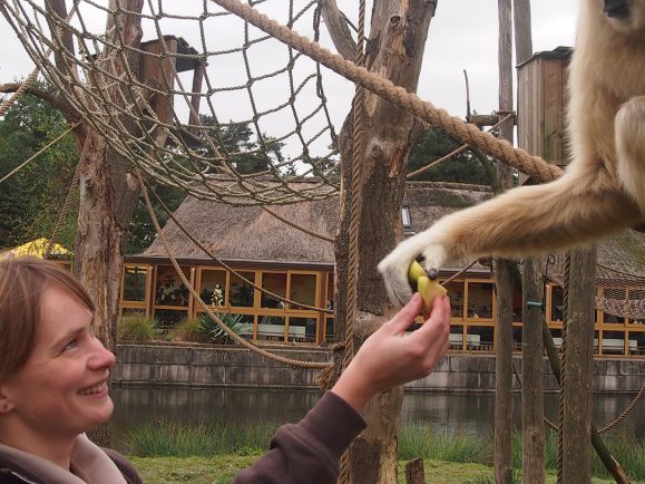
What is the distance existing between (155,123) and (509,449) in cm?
356

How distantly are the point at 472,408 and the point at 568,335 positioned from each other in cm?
1076

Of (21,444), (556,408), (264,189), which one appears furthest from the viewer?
(556,408)

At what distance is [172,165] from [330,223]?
50.9 ft

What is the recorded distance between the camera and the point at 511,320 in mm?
5542

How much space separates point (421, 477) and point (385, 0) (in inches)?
125

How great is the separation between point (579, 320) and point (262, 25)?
87.1 inches

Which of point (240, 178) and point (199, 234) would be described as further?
point (199, 234)

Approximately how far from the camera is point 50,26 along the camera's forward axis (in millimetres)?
3679

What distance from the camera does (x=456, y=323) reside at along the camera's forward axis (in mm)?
18635

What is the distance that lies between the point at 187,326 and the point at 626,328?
957cm

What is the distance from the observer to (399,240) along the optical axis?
346 cm

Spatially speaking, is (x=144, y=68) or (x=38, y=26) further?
(x=144, y=68)

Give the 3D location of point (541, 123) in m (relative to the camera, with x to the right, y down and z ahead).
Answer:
(0.97, -0.53, 3.51)

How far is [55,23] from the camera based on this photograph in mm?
3725

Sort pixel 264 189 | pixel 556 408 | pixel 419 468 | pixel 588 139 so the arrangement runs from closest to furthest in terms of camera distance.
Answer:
pixel 588 139 < pixel 264 189 < pixel 419 468 < pixel 556 408

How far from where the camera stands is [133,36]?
4739 millimetres

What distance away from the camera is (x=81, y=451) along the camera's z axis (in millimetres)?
1154

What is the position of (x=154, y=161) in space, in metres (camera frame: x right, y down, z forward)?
(-0.86, -0.42, 4.13)

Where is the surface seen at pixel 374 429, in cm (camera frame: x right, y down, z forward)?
(23, 81, 348)

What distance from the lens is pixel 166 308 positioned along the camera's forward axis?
64.2 ft

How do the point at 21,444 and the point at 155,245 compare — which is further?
the point at 155,245

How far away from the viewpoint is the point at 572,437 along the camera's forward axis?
12.0 ft
